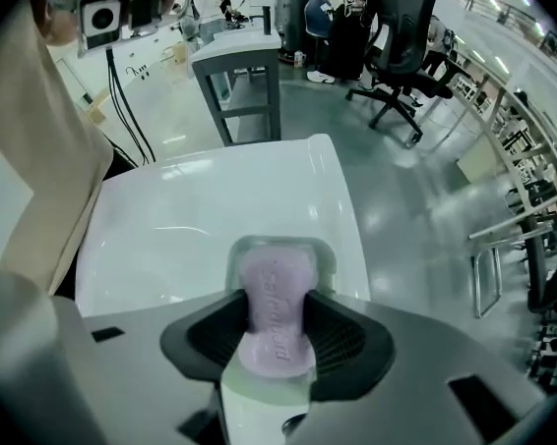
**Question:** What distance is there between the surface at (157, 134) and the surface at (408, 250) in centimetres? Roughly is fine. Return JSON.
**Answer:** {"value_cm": 255}

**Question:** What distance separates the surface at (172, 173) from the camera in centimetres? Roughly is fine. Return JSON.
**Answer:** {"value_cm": 16}

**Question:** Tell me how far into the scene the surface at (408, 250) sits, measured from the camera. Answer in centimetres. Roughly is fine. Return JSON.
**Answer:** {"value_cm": 61}

